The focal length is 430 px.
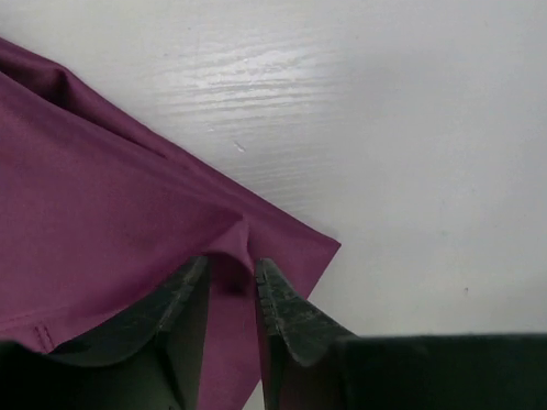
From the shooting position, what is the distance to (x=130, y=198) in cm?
19.9

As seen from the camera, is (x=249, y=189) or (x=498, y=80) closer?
(x=249, y=189)

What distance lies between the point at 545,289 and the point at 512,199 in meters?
0.075

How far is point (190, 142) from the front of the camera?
0.210 meters

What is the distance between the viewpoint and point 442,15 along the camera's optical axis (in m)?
0.240

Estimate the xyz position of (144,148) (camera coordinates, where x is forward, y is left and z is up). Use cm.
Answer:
(19.8, 6.0, 2.6)

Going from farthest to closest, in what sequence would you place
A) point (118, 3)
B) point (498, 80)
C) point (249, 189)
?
point (498, 80), point (249, 189), point (118, 3)

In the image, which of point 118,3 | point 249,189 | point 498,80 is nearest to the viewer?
point 118,3

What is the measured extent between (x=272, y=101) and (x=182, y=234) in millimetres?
81

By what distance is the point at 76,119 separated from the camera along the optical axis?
7.21 inches

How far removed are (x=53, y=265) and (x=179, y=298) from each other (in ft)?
0.348

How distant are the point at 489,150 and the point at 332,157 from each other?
4.06 inches

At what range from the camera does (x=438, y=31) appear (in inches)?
9.49

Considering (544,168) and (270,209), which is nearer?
(270,209)

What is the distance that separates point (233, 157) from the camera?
218mm

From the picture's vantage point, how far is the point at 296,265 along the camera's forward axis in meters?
0.234

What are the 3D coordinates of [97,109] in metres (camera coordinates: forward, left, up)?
(0.190, 0.079, 0.043)

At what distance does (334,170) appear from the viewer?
9.32 inches

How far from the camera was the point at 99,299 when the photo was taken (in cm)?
20.5

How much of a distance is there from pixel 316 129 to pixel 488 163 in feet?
0.377

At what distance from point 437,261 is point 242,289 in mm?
126

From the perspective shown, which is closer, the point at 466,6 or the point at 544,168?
the point at 466,6

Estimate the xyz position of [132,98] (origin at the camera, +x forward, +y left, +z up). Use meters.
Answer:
(0.197, 0.066, 0.050)
